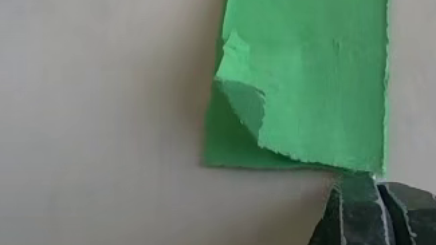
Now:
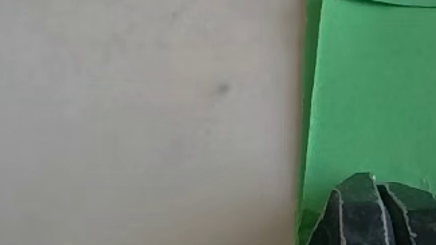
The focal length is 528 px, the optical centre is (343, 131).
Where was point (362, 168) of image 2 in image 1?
[274, 29]
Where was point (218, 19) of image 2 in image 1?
out of view
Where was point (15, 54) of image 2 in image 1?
out of view
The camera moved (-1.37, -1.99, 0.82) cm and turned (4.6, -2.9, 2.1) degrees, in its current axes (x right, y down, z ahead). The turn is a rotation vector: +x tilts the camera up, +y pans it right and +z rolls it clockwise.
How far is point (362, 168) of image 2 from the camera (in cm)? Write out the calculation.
Same point in image 1: (274, 29)
Lens distortion: small
Without the rotation = (274, 29) rotated by (-4.6, 2.9, -2.1) degrees = (299, 75)
Parallax in y = 75 - 168 = -93 px
Pixels from centre = 75 - 131 = -56 px
Depth = (focal length * move down - pixels from centre * move ahead) / parallax = (528 * (-1.99) - (-56) * 0.82) / (-93) = (-1050.72 - (-45.92)) / (-93) = -1004.8 / (-93) = 10.8 cm
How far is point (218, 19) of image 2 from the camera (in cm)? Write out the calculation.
Same point in image 1: out of view, so can't triangulate
Estimated depth ~ 12.8 cm
